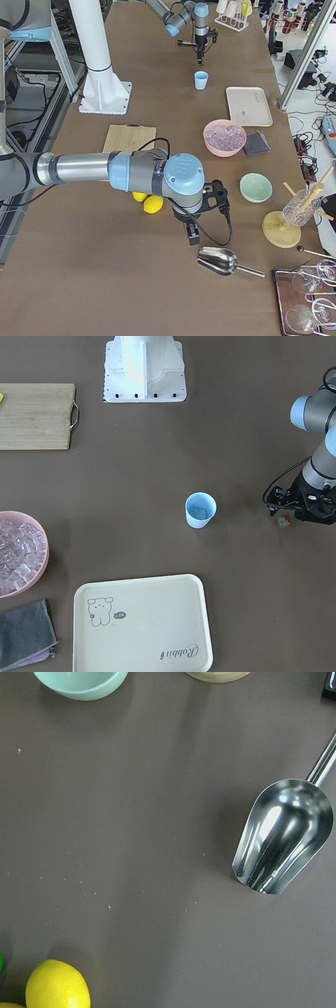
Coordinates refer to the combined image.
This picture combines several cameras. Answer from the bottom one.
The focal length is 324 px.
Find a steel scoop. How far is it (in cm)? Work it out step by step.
Position in the image: (284, 836)
Endpoints: (270, 785), (333, 816)
Apparent size = √((333 − 270)² + (816 − 785)²) = 70 px
Real size ≈ 8.3 cm
Depth = focal length × real size / apparent size = 324 × 8.3 / 70 = 38.4 cm
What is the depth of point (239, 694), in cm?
45.3
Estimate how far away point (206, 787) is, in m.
0.441
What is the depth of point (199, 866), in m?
0.430
